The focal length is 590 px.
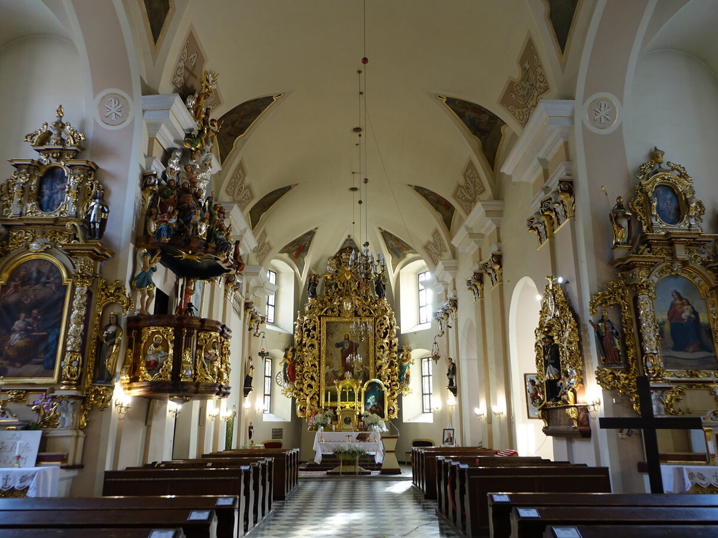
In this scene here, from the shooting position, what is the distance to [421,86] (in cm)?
1141

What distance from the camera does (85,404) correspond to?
281 inches

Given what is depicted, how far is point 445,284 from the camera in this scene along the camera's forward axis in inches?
685

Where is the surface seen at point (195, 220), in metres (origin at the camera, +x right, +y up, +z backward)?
(-2.27, 0.68, -8.23)

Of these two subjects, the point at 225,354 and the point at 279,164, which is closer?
the point at 225,354

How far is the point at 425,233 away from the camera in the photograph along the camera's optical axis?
17906 mm

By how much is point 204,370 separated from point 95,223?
237 cm

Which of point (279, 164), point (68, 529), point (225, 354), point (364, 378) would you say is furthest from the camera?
point (364, 378)

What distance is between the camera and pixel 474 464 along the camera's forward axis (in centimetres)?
797

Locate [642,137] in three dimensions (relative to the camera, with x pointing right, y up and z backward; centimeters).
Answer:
(414, 192, -862)

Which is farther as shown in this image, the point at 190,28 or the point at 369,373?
the point at 369,373

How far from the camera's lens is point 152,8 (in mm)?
8180

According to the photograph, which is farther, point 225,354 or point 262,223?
point 262,223

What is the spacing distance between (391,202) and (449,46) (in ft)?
25.0

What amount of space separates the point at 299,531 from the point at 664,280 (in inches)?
221

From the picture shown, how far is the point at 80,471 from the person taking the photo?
22.8 feet

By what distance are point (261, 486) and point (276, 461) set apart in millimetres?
2576

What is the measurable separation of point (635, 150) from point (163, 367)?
7.21 metres

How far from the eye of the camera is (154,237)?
779cm

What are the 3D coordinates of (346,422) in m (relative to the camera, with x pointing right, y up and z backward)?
(-0.41, -4.83, -18.59)

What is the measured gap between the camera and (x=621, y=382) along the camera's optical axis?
736 centimetres

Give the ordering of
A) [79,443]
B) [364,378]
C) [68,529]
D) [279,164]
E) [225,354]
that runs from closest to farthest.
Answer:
1. [68,529]
2. [79,443]
3. [225,354]
4. [279,164]
5. [364,378]

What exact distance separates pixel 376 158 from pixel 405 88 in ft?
11.4
